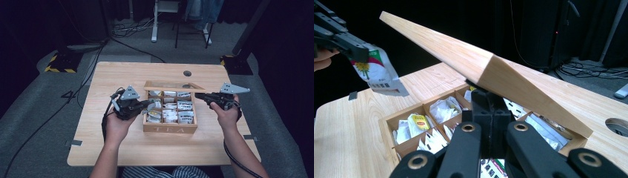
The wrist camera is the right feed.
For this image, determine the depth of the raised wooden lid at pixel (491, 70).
2.3 inches
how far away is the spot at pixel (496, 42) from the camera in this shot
60.6 inches
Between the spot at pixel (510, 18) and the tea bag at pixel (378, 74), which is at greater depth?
The spot at pixel (510, 18)
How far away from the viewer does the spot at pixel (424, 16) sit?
39.5 inches
